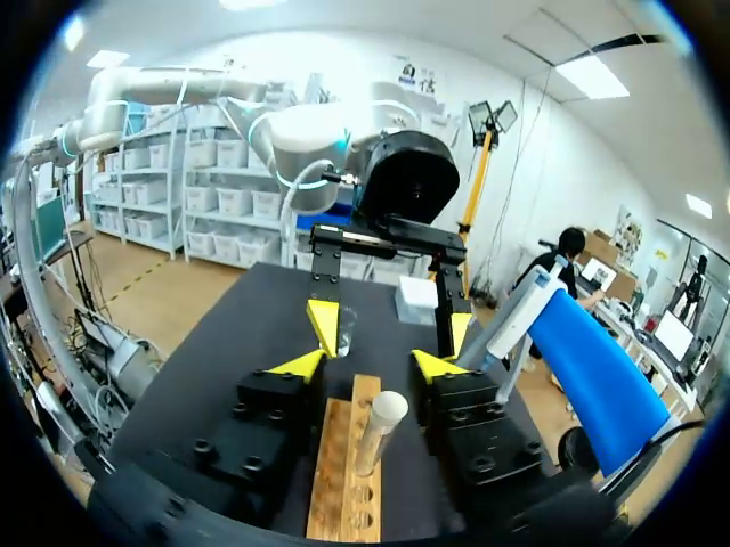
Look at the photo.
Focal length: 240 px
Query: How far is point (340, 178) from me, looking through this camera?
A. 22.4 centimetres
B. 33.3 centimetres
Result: A.
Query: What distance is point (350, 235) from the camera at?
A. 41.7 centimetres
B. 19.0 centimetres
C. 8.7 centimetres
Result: B.
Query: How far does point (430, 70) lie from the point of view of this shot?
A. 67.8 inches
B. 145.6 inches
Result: A.
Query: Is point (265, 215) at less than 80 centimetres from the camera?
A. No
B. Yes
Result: A.
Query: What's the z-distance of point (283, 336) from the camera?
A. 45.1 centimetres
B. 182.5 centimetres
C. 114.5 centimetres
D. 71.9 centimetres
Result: A.
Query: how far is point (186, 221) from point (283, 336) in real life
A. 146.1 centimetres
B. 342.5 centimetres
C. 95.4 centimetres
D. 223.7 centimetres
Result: D.
